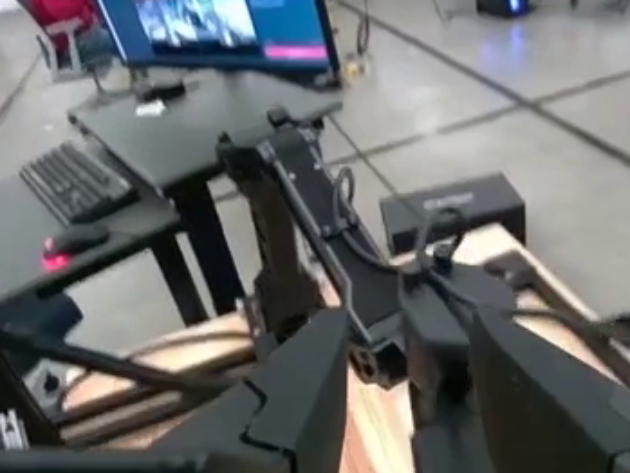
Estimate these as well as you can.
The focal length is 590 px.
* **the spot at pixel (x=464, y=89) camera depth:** 385 centimetres
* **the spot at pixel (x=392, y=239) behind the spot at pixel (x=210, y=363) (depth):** 131 centimetres
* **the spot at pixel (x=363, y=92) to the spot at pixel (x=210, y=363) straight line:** 355 centimetres
